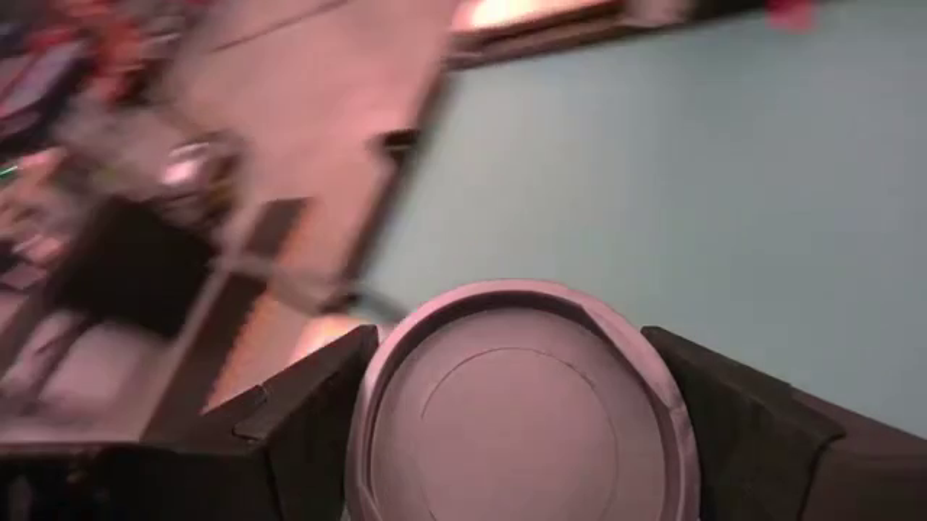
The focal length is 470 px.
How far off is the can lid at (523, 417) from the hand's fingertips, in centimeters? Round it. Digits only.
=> 2
